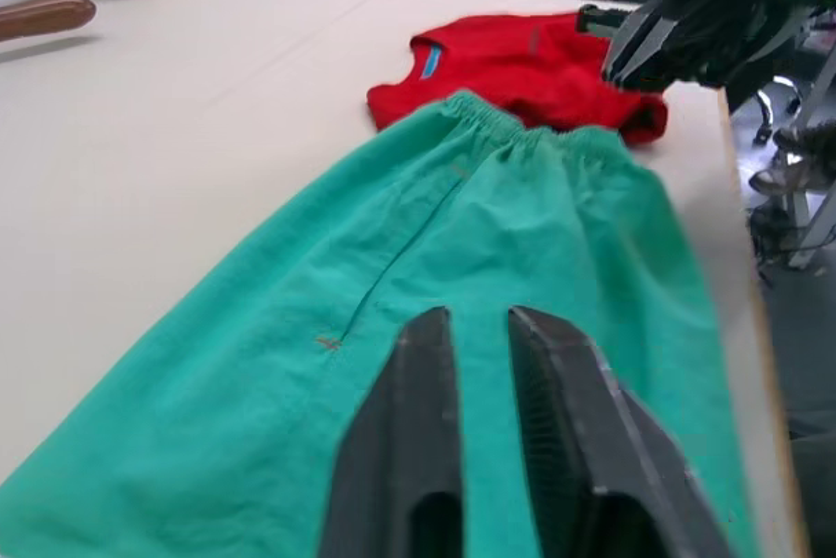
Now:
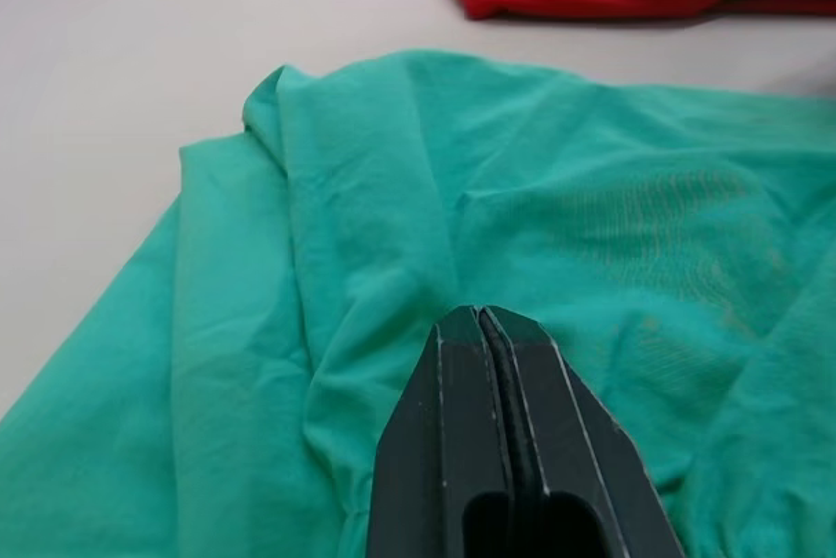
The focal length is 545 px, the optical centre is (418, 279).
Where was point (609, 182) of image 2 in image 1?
[448, 250]
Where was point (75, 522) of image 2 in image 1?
[205, 391]
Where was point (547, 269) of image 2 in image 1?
[414, 291]
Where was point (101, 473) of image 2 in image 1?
[212, 374]
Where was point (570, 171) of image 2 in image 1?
[431, 243]
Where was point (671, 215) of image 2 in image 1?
[474, 267]
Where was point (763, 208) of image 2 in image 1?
[517, 264]
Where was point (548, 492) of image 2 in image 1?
on the gripper
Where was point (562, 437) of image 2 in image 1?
on the gripper
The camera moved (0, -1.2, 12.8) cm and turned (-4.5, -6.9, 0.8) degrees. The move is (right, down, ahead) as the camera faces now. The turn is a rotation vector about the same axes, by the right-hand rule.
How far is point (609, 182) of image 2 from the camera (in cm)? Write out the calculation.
Same point in image 1: (448, 250)
Lens distortion: small
With the camera's turn undone = (448, 250) rotated by (4.5, 6.9, -0.8) degrees = (514, 205)
Parallax in x = 514 − 609 = -95 px
Pixels from centre = 514 − 418 = 96 px
Depth = (focal length × move right − pixels from centre × move ahead) ÷ parallax = (545 × 0 − 96 × 12.8) ÷ (-95) = (0 − 1228.8) ÷ (-95) = -1228.8 ÷ (-95) = 12.9 cm
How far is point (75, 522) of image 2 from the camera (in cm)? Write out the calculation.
Same point in image 1: (205, 391)
Lens distortion: small
With the camera's turn undone = (205, 391) rotated by (4.5, 6.9, -0.8) degrees = (281, 346)
Parallax in x = 281 − 75 = 206 px
Pixels from centre = 281 − 418 = -137 px
Depth = (focal length × move right − pixels from centre × move ahead) ÷ parallax = (545 × 0 − (-137) × 12.8) ÷ 206 = (0 − (-1753.6)) ÷ 206 = 1753.6 ÷ 206 = 8.5 cm
